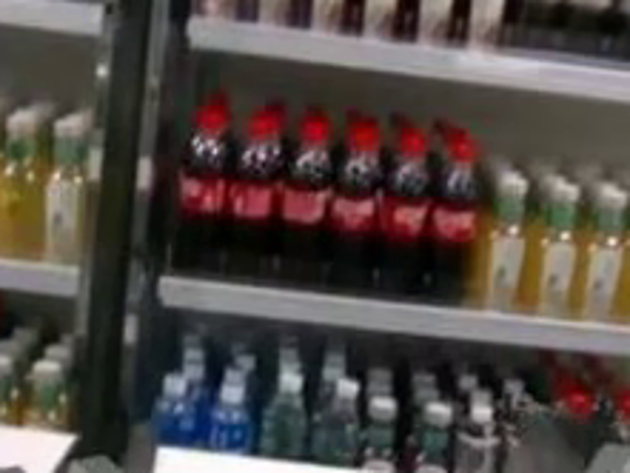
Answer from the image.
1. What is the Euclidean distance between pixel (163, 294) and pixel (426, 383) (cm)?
44.6
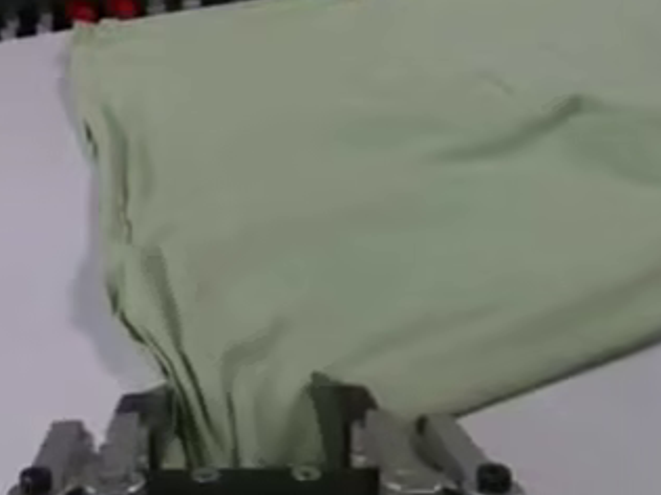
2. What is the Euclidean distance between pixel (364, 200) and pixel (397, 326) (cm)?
8.8
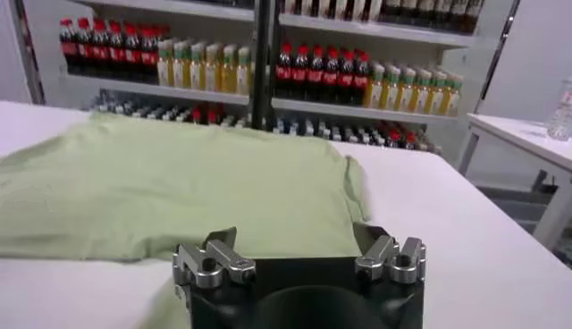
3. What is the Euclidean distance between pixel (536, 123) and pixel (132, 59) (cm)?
176.3
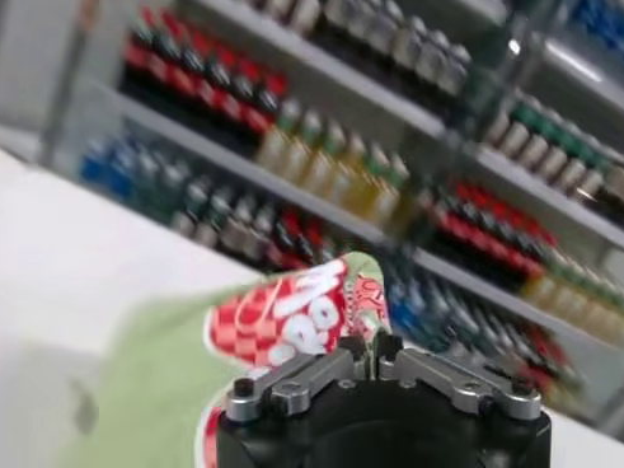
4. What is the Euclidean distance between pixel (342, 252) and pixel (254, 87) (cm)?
58.2
